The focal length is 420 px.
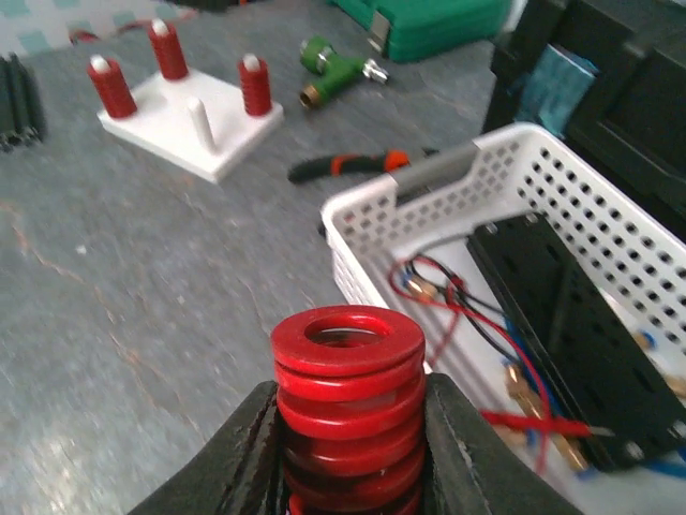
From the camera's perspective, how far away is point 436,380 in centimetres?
8.6

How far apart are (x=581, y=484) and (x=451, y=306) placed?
14.2 cm

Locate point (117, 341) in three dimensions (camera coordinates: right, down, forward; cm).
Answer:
(-17.0, 6.5, 31.5)

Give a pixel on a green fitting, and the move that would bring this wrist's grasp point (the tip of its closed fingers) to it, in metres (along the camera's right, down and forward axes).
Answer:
(338, 67), offset (-0.003, -0.253, 0.388)

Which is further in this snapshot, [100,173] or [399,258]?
[100,173]

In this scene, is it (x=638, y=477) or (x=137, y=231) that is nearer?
(x=638, y=477)

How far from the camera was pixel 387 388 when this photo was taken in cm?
7.4

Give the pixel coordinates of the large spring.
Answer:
[345,343]

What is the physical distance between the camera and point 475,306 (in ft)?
1.100

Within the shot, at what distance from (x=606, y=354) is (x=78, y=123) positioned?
54.4 centimetres

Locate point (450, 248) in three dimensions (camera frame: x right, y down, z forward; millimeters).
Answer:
(98, -7, 368)

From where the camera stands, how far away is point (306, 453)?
77mm

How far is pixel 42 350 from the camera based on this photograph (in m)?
0.310

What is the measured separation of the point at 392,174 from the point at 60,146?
36.0 centimetres

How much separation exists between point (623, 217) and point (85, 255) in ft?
1.419

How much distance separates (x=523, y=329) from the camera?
0.305m

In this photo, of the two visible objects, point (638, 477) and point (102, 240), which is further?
point (102, 240)

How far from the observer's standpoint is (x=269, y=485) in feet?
0.251

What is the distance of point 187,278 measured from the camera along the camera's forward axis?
0.348m
